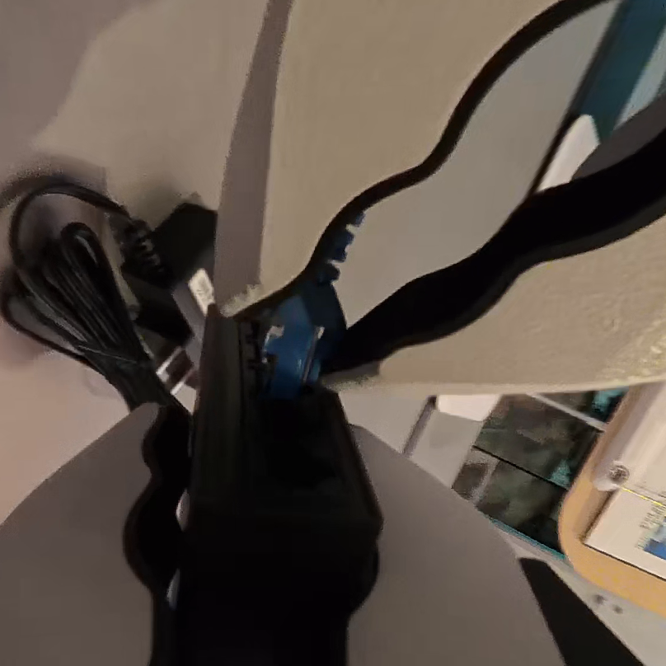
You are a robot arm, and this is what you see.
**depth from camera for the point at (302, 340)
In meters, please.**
Roughly 0.106 m.

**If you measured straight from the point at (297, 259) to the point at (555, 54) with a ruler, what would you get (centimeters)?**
Roughly 40.8 cm.

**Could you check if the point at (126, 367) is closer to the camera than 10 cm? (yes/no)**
No.

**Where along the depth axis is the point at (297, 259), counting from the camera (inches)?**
Roughly 3.6 in.

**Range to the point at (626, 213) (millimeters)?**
Roughly 81 mm.

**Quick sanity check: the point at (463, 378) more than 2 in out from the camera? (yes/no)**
Yes.

